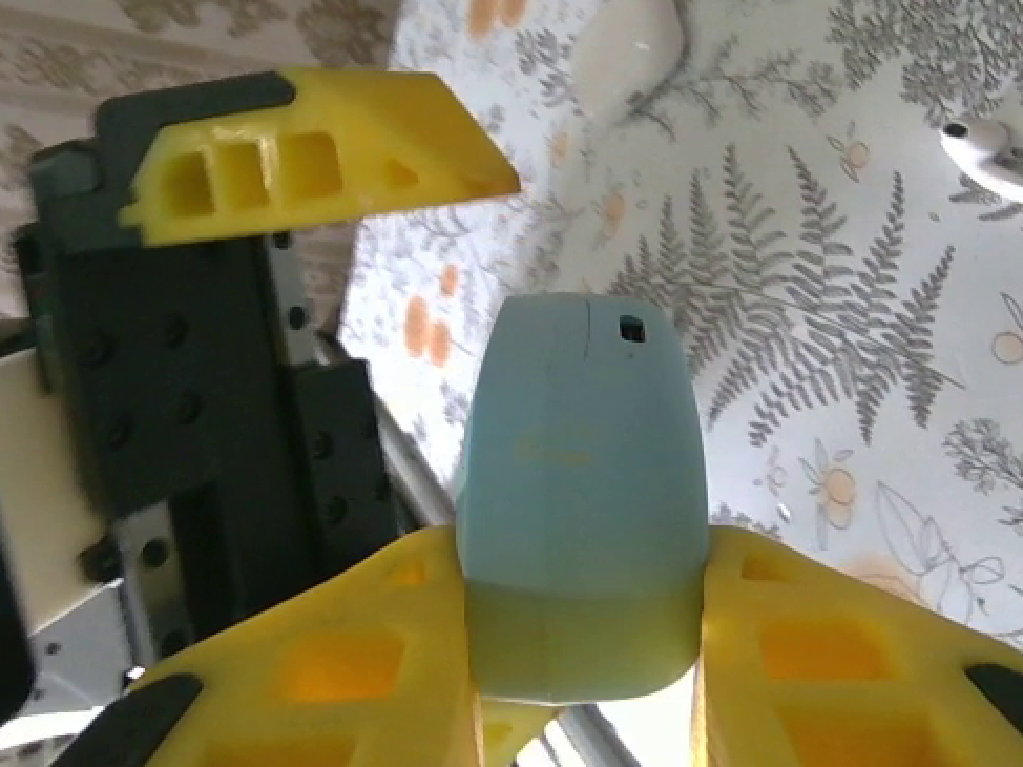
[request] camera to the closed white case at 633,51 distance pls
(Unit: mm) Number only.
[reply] 322
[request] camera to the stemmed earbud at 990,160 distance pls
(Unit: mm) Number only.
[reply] 208
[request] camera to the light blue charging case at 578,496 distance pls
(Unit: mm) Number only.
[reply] 82
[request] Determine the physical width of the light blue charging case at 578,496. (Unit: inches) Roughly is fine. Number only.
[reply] 1
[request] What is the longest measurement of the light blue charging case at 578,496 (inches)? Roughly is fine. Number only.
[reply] 2
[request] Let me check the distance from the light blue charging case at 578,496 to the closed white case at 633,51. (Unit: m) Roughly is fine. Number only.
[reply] 0.26
